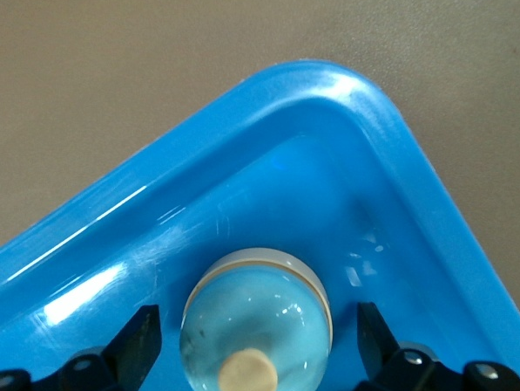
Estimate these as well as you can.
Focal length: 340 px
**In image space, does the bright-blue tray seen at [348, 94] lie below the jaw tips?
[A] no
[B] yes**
A

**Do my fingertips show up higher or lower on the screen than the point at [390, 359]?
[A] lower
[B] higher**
B

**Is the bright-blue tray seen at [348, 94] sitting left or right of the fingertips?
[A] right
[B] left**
A

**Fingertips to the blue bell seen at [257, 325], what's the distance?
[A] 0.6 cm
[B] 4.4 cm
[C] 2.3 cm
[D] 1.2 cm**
B

